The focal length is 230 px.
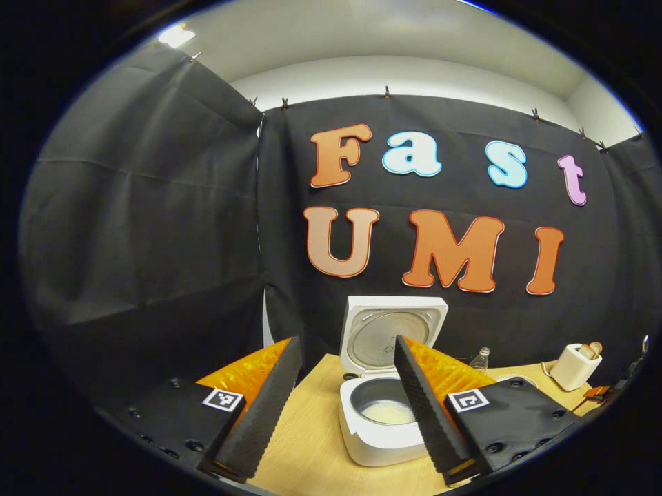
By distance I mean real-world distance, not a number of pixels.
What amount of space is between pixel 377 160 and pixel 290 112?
0.594m

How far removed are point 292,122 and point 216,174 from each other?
0.498 meters

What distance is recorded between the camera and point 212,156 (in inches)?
27.57

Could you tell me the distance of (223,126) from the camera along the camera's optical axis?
2.370ft

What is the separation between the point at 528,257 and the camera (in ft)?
1.916

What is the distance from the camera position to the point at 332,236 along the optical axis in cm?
87.5

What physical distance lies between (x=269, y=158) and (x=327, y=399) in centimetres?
114.7

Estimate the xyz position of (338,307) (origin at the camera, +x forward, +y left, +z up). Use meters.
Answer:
(0.905, -0.032, -0.287)

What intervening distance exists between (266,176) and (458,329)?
1.123 meters

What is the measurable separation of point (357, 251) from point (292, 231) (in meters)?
0.327

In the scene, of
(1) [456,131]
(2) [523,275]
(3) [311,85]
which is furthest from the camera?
(3) [311,85]

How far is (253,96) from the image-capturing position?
970 mm

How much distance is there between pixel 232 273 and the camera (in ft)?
2.682

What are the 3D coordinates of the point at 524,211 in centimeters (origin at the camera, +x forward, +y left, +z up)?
(58.5, -72.7, 16.4)

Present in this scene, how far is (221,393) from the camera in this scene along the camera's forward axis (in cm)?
6.4

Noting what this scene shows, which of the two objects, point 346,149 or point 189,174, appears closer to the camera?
point 189,174

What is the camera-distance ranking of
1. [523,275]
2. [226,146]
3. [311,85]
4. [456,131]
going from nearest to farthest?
[523,275] < [456,131] < [226,146] < [311,85]

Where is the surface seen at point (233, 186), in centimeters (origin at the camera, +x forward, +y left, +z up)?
(83.2, 41.3, 29.3)

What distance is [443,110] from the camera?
0.680 meters

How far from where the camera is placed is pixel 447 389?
2.67 inches

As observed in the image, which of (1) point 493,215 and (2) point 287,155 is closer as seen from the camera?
(1) point 493,215

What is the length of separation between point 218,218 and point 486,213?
996mm

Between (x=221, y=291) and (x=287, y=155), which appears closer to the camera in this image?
(x=221, y=291)
